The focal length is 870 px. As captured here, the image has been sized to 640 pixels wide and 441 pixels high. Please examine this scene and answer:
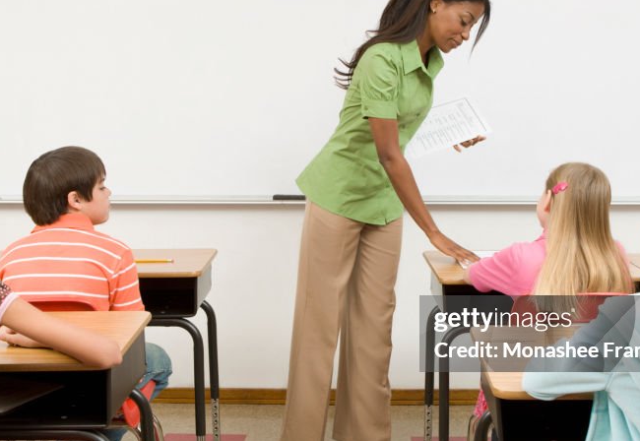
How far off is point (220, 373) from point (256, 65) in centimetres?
132

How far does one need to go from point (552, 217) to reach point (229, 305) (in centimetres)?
184

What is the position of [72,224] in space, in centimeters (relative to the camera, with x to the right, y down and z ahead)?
(-59, 1, 210)

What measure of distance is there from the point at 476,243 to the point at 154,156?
1.36 metres

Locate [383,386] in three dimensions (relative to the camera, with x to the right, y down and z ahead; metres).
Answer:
(0.22, 0.56, 2.96)

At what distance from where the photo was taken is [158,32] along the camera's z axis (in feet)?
11.4

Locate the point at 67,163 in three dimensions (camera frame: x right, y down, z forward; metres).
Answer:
(-0.61, -0.14, 2.13)

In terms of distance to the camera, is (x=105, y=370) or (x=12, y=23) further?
(x=12, y=23)

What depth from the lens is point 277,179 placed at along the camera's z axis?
3.56 m

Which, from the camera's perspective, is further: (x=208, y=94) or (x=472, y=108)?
(x=208, y=94)

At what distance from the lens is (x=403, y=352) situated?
372 cm

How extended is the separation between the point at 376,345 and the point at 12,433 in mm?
1477

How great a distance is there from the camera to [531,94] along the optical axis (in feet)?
11.4

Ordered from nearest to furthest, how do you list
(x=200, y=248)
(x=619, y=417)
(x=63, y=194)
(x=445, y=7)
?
(x=619, y=417) → (x=63, y=194) → (x=445, y=7) → (x=200, y=248)

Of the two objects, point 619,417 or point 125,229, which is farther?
point 125,229

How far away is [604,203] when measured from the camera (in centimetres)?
208

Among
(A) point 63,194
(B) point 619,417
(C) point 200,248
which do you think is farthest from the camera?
(C) point 200,248

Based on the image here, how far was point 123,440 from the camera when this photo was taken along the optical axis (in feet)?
10.5

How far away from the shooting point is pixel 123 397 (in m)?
1.77

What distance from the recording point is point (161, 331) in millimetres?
3754

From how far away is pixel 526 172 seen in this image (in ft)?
11.6

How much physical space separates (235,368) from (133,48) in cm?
139

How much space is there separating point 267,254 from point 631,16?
1.74 meters
